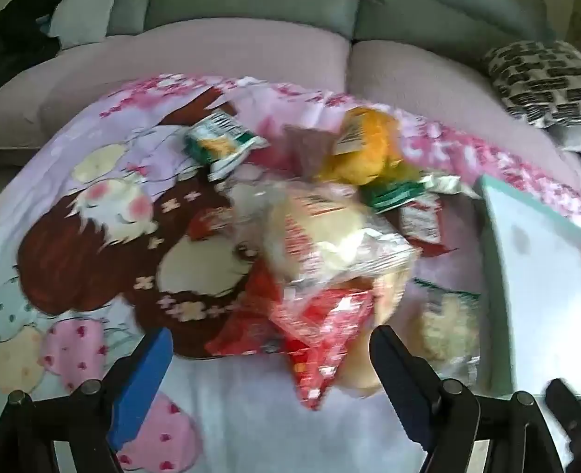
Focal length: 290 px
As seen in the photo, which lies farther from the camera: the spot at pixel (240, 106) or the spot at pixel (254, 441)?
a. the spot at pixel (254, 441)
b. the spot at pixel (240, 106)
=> b.
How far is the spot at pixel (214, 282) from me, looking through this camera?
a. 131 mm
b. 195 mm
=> b.
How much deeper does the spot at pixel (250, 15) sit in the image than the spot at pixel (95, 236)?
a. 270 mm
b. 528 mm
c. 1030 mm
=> b.
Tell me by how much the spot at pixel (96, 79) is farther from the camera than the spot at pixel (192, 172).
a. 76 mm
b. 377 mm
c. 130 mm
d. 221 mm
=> d.
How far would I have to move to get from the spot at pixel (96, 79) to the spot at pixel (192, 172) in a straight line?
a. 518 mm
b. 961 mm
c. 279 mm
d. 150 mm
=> a.
